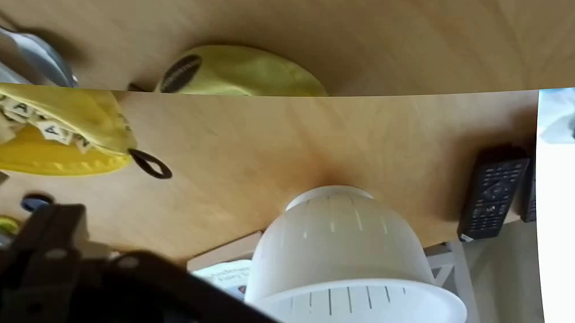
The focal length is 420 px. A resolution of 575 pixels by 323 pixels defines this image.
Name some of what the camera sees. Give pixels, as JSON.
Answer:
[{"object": "bowl", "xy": [347, 271]}]

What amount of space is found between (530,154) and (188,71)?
35.1 cm

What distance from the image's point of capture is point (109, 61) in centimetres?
41.9

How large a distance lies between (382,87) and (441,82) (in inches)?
2.10

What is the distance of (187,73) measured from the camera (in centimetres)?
36.4

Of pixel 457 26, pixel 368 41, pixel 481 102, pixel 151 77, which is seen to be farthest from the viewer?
pixel 151 77

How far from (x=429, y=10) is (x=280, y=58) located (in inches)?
5.12

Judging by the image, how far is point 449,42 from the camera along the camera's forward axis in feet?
1.141

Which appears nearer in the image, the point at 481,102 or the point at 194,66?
the point at 194,66

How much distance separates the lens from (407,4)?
0.328 metres

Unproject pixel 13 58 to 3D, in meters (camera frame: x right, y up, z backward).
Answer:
(-0.275, 0.104, -0.437)

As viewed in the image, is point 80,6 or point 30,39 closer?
point 80,6

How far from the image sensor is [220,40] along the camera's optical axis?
0.379 metres

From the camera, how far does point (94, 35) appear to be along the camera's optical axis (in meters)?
0.398

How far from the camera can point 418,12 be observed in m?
0.332

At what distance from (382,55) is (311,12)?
0.240ft

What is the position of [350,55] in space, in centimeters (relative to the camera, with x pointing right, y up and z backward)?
(5.6, 9.3, -37.1)

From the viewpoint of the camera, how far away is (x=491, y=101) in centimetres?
38.7
